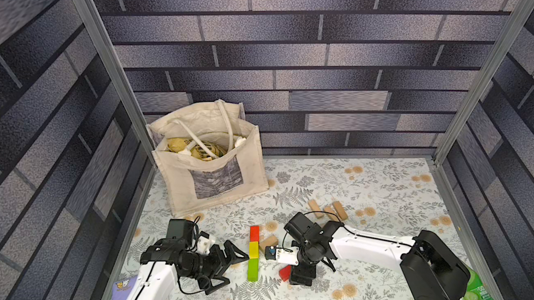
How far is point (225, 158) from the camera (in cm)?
85.4
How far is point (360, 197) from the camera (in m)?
1.110
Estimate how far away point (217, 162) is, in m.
0.842
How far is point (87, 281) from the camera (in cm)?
84.4
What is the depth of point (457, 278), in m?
0.516
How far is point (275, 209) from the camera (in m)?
1.073
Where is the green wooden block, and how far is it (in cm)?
(253, 265), 92.2 cm
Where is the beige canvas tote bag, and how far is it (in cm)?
(205, 153), 91.5 cm
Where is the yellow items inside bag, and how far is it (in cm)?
(174, 145), 92.4 cm
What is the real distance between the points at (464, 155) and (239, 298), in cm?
95.5
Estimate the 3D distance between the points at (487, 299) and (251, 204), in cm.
76.3
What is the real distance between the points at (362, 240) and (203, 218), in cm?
63.5
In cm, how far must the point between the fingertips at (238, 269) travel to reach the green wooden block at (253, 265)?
11.9
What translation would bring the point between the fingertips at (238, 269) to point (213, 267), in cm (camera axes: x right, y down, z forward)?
-4.9, -3.1, -8.6
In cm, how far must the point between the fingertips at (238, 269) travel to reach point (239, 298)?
12.3
